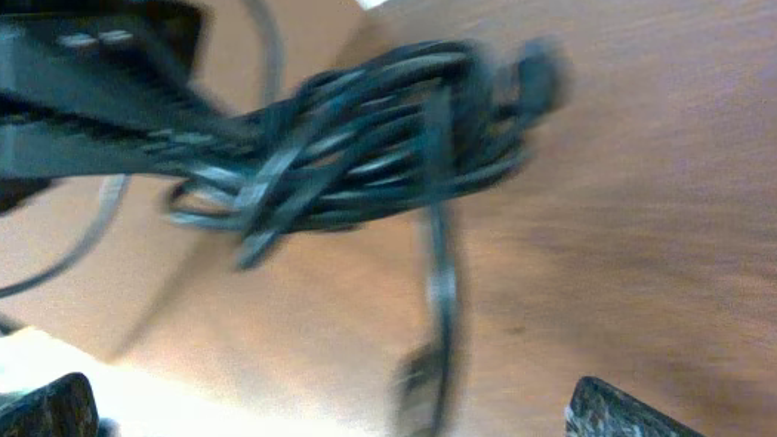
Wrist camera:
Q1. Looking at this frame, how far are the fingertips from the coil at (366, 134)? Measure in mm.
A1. approximately 83 millimeters

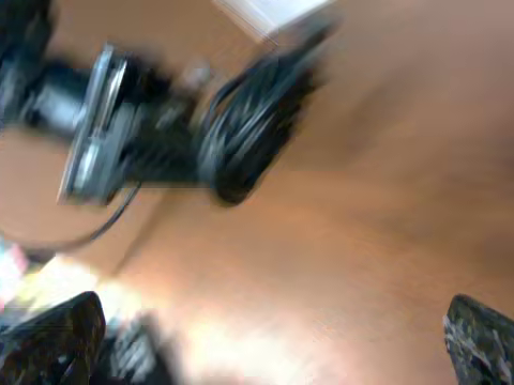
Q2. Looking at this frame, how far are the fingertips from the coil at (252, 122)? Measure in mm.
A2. approximately 120 millimeters

